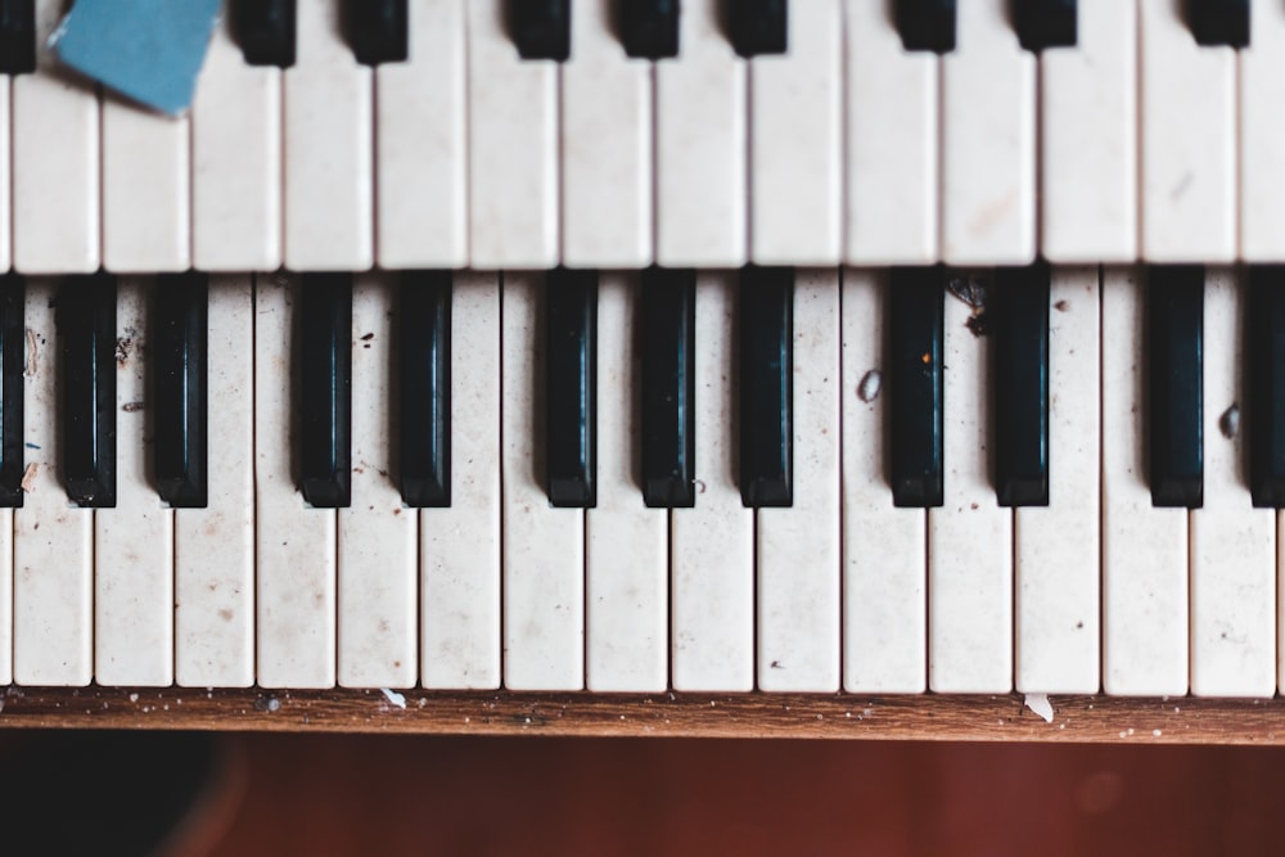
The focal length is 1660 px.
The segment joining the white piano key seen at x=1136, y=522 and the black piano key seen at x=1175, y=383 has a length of 4.0 cm.
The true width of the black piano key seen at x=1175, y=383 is 1.4 cm.
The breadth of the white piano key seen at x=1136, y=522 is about 2.3 cm.
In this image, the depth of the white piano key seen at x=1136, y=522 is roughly 46.0 cm.
